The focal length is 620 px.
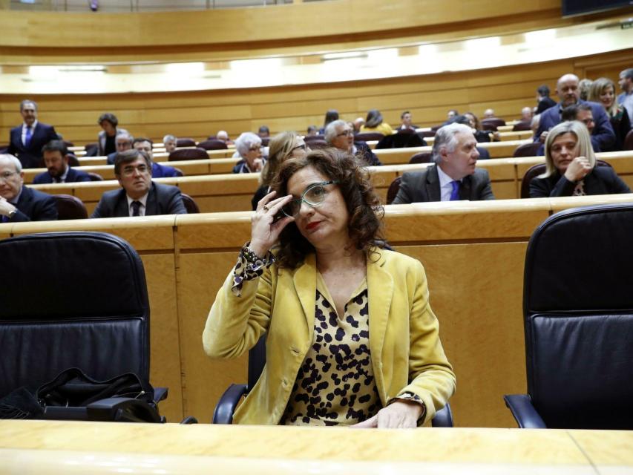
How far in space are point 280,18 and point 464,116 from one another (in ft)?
22.5

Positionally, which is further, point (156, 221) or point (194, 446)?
point (156, 221)

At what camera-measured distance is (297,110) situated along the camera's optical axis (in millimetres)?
12203

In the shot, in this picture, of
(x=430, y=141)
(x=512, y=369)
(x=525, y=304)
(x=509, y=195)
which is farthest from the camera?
(x=430, y=141)

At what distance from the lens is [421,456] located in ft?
1.90

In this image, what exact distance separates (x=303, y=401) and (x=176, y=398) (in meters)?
0.94

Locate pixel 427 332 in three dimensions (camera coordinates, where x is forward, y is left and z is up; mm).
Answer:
(1488, -264, -226)

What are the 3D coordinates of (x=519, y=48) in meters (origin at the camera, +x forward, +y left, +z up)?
(11.07, -3.60, 3.35)

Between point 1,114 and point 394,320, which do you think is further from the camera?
point 1,114

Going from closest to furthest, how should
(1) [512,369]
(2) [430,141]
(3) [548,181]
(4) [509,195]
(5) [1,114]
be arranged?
(1) [512,369] < (3) [548,181] < (4) [509,195] < (2) [430,141] < (5) [1,114]

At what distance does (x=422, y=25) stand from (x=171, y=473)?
39.7 ft

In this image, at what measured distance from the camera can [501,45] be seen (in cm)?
1117

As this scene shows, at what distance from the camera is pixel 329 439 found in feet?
2.07

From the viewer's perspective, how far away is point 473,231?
6.76 ft

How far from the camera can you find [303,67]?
12.0 meters

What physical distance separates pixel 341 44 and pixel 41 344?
11.3 metres

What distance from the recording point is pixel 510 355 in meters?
2.07

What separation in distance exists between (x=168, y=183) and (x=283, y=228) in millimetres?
3103

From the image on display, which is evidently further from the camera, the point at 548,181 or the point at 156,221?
the point at 548,181

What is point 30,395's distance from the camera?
1.40 m

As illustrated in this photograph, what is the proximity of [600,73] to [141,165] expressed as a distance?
9544 millimetres

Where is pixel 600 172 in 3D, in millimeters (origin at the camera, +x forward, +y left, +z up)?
(2952, -1346, 307)

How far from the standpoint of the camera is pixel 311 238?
5.03 feet
